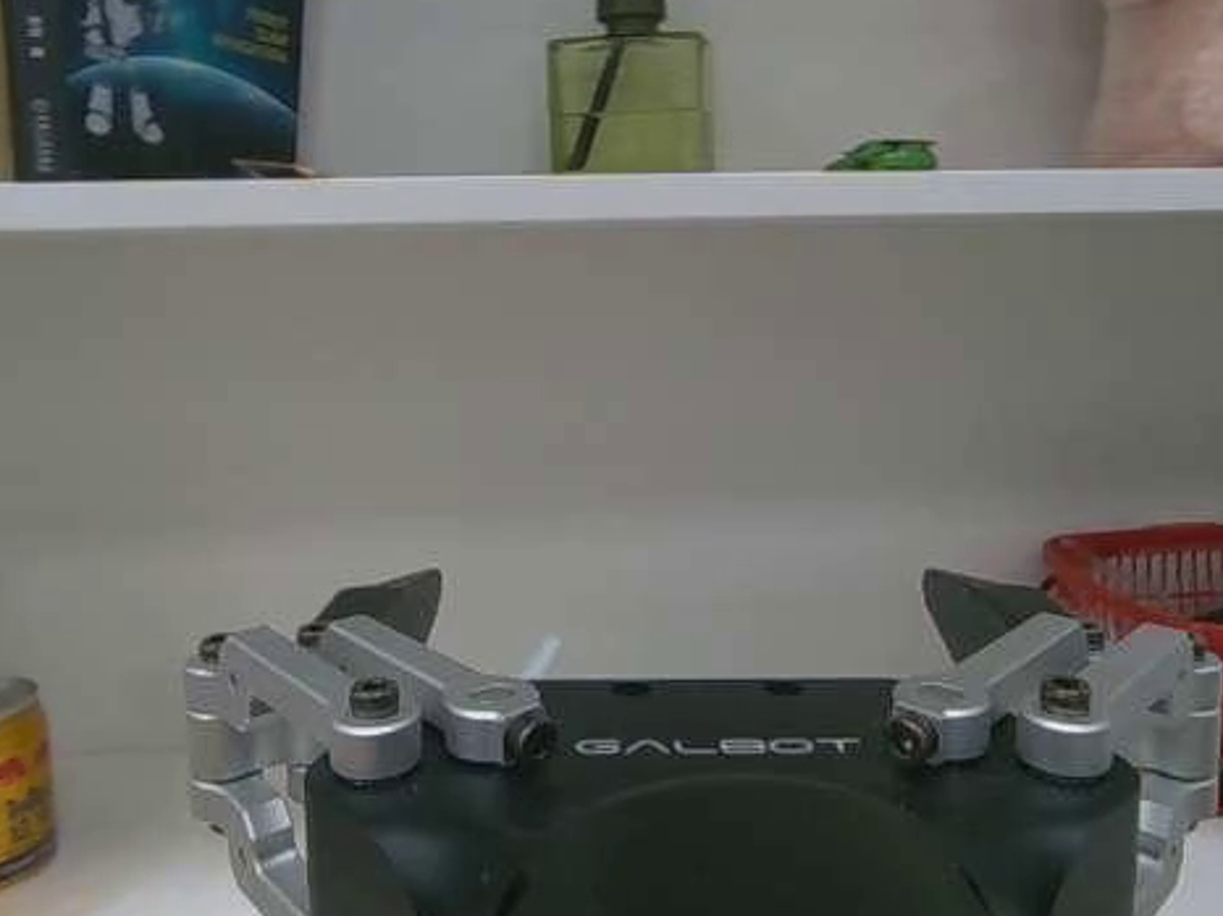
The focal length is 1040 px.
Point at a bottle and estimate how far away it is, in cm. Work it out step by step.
Location: (631, 87)
Edge pixels: (549, 78), (707, 78)
Size in the image = 707 - 549 = 158 px
True size ≈ 9.0 cm
Depth = focal length * true size / size in the image = 1040 * 9.0 / 158 = 59.2 cm
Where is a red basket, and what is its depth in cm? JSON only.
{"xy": [1166, 576], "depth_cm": 70.4}
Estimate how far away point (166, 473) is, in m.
0.645
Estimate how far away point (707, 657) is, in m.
0.691
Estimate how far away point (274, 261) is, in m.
0.636
